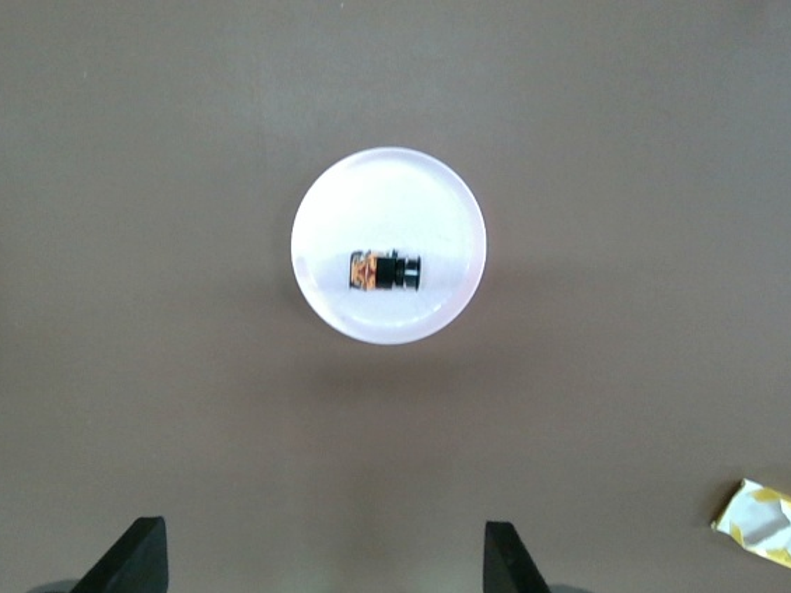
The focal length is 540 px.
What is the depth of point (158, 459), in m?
0.598
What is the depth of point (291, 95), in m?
0.490
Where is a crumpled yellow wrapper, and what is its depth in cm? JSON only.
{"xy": [765, 522], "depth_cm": 59.5}
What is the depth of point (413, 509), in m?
0.611
